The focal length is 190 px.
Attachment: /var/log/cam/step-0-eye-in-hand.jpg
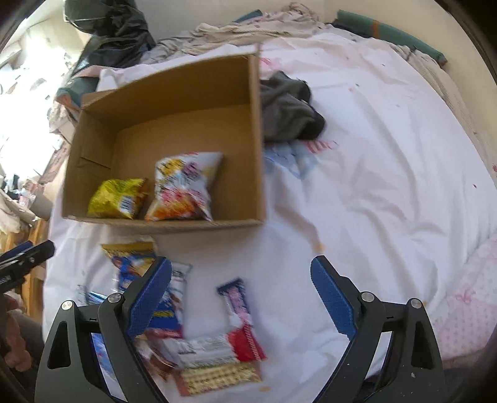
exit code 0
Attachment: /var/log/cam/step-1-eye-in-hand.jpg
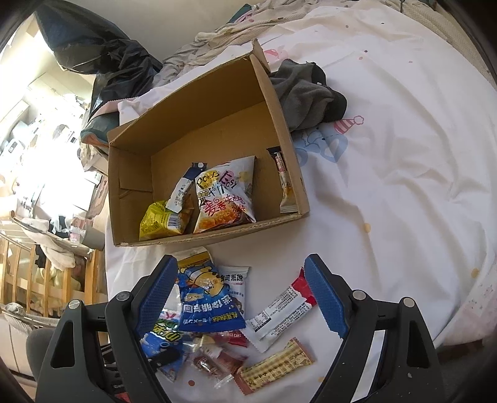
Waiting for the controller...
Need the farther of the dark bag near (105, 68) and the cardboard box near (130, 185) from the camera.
dark bag
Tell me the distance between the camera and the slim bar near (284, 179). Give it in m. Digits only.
0.22
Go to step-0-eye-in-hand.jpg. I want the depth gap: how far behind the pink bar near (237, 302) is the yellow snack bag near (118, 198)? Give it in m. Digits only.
0.04
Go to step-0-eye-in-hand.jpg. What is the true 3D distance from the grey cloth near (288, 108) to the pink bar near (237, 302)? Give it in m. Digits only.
0.26
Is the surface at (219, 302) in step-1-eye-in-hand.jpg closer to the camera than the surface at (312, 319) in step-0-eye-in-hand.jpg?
no
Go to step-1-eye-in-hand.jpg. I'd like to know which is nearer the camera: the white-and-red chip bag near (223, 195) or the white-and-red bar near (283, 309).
white-and-red bar
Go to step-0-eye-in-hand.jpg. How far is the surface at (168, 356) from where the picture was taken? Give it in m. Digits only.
0.15
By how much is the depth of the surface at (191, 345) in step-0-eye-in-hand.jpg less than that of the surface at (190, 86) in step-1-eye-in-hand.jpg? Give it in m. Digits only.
0.04
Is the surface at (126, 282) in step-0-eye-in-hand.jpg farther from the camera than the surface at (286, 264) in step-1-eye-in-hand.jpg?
no
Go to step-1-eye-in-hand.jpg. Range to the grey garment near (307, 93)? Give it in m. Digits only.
0.23
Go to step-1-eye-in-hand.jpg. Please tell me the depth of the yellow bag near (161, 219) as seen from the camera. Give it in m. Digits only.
0.26
